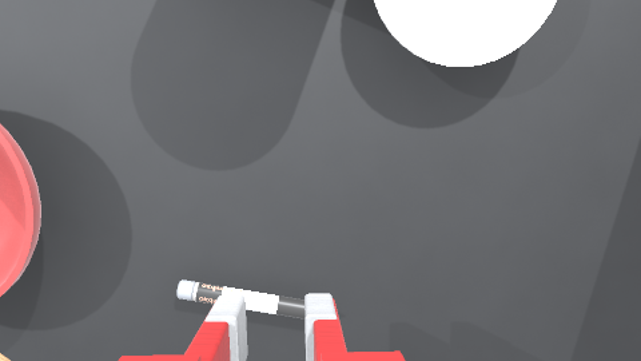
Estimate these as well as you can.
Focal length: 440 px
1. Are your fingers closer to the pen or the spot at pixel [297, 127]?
the pen
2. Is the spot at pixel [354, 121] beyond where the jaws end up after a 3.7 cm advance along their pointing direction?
yes
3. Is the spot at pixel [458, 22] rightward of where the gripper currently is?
yes
